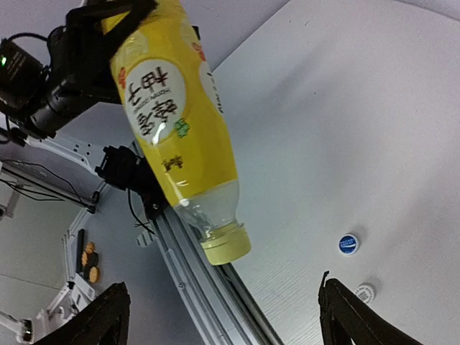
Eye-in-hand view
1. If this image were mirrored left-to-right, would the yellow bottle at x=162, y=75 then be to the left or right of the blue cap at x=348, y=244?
Right
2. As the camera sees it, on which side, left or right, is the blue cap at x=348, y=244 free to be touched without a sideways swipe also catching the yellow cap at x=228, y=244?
Right
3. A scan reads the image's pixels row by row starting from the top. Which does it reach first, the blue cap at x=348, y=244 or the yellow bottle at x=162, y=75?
The yellow bottle
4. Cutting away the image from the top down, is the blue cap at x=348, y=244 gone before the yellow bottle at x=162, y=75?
No
